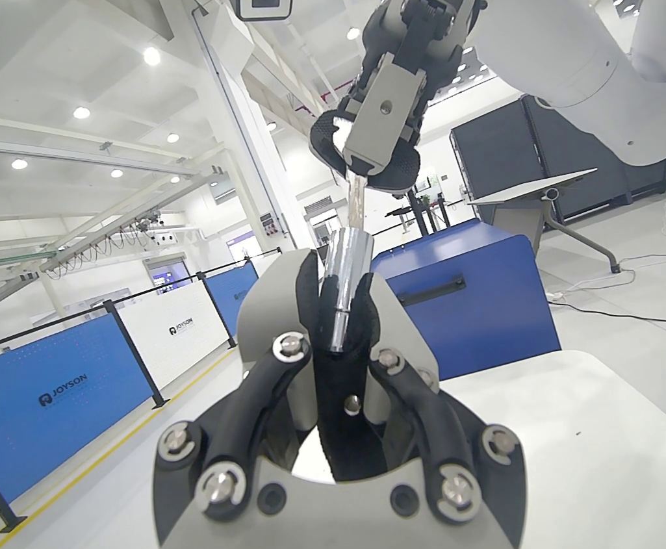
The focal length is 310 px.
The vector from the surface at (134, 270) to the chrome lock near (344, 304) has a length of 6.4 m.
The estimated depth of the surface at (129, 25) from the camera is 3.4 m.
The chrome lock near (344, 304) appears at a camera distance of 0.1 m.
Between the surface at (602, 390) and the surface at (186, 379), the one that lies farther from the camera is the surface at (186, 379).
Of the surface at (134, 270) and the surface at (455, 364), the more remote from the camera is the surface at (134, 270).
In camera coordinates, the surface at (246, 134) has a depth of 4.9 m.
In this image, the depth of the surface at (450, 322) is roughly 0.6 m.
